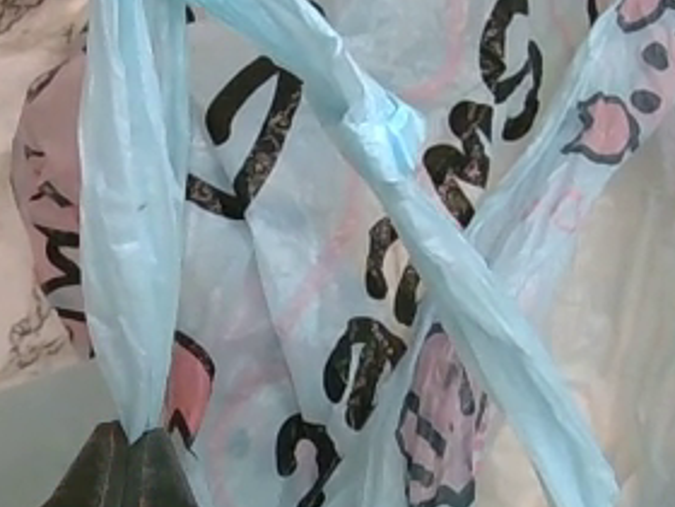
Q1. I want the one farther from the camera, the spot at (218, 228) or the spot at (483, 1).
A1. the spot at (483, 1)

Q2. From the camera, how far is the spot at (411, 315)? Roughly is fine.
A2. ~8 inches

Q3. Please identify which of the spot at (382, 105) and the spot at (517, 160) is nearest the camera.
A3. the spot at (382, 105)

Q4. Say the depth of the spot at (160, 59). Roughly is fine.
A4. ~5 inches

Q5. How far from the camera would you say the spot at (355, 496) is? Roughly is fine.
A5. ~7 inches

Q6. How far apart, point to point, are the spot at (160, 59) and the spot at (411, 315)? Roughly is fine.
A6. ~3 inches

